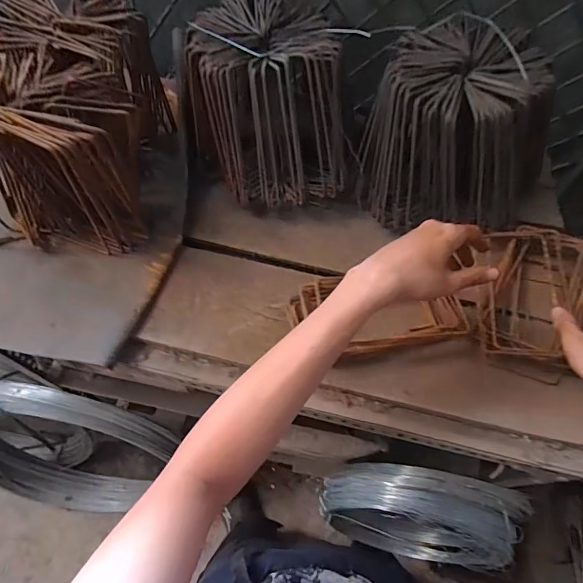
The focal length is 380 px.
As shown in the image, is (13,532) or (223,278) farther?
(13,532)

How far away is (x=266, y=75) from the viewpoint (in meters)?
0.491

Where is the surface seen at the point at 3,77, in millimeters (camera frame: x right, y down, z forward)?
(-337, -250, 463)

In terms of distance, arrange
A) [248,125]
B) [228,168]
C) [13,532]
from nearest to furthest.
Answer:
[248,125] → [228,168] → [13,532]

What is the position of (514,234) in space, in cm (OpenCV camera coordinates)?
(34.2, -8.8, 57.5)

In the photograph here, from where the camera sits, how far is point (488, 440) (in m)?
0.469

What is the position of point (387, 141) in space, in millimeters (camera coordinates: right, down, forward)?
(138, -214, 545)

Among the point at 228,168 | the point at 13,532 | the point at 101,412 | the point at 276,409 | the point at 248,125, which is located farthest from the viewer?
the point at 13,532

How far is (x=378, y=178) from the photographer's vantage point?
1.892ft

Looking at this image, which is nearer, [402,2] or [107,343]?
[107,343]

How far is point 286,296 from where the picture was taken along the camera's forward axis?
0.565 meters

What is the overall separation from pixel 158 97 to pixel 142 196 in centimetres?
18.9

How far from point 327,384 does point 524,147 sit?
40.6 centimetres

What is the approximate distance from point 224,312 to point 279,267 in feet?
0.370

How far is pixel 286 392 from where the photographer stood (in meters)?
0.319

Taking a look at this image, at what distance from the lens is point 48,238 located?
58.0 centimetres

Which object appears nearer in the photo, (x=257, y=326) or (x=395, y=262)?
(x=395, y=262)

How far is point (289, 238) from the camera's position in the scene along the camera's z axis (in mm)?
622

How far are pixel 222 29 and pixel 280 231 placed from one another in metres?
0.297

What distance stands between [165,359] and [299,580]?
299 mm

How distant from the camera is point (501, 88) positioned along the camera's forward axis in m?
0.483

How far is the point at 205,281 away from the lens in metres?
0.561

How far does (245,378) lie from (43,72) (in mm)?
466
